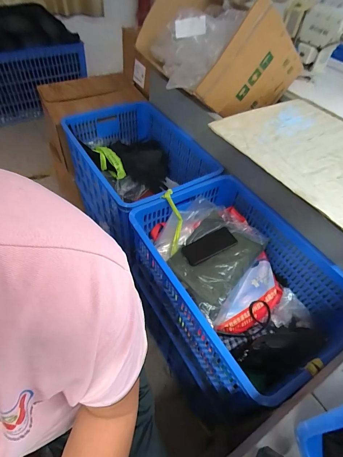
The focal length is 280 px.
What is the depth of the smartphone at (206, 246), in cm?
90.8
